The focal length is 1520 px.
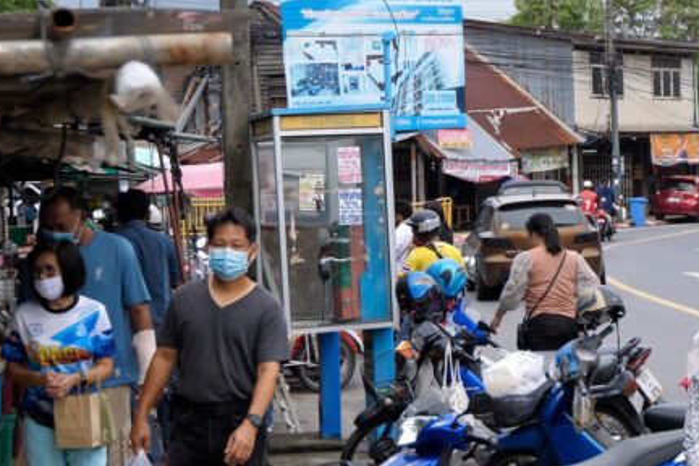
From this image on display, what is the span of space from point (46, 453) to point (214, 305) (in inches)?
48.0

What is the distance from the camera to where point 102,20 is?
336 centimetres

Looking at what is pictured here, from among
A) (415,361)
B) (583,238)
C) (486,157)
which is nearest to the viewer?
(415,361)

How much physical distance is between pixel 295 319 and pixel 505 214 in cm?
1378

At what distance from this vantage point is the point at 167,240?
10.6 metres

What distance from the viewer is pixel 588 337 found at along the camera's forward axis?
9.27 meters

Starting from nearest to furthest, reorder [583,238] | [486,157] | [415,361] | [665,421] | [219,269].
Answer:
[219,269] < [665,421] < [415,361] < [583,238] < [486,157]

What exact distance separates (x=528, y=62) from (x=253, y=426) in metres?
49.7

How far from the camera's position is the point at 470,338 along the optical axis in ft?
33.4

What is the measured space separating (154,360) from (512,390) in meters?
2.85

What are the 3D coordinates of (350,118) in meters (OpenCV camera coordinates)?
(0.01, -0.87, 11.60)

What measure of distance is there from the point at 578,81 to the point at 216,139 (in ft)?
119

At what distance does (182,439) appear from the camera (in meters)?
6.51

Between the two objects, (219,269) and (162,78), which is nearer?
(162,78)

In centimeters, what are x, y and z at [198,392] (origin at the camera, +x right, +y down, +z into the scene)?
(-63, 67, 646)

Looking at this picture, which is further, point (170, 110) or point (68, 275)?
point (68, 275)

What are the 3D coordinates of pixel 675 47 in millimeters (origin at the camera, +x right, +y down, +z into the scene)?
(13117, -7465, 60555)

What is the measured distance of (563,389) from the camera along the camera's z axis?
28.9 feet

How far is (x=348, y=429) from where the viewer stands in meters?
13.3

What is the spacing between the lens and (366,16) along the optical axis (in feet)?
88.1

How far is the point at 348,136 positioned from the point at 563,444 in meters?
3.74

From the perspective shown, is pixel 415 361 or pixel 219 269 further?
pixel 415 361

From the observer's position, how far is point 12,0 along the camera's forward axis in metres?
58.9
